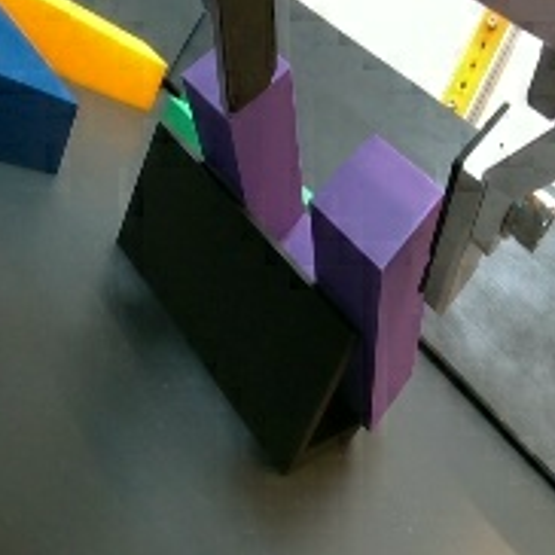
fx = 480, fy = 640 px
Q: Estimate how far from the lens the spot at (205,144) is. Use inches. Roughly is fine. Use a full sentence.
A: Looking through the camera, the spot at (205,144) is about 8 in away.
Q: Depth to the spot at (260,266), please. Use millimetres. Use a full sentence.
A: The distance between the lens and the spot at (260,266) is 182 mm.
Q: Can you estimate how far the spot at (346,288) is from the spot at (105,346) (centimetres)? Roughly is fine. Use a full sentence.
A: The spot at (105,346) and the spot at (346,288) are 9 cm apart.
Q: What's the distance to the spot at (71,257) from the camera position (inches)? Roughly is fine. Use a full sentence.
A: Seen from the camera, the spot at (71,257) lies at a depth of 8 in.
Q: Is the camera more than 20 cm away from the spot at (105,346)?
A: no
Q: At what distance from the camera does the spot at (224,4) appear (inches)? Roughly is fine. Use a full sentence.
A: The spot at (224,4) has a depth from the camera of 5 in.
